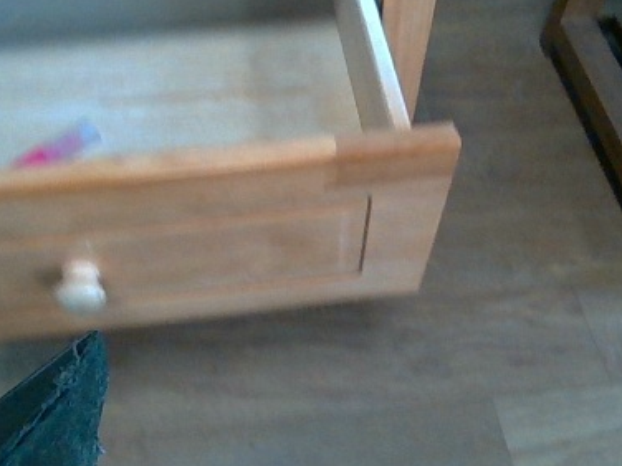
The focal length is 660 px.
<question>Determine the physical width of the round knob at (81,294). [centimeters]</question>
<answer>From the image, the width of the round knob at (81,294) is estimated at 2.3cm.</answer>
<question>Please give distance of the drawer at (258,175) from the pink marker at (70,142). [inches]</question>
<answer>A straight line from the drawer at (258,175) to the pink marker at (70,142) would be 6.0in long.</answer>
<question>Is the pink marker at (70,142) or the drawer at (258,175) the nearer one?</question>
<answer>Comparing how far the pink marker at (70,142) and the drawer at (258,175) are from the camera, the nearer is the drawer.</answer>
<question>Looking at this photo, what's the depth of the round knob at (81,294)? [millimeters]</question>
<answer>Along the camera's viewing axis, the round knob at (81,294) is 337mm out.</answer>
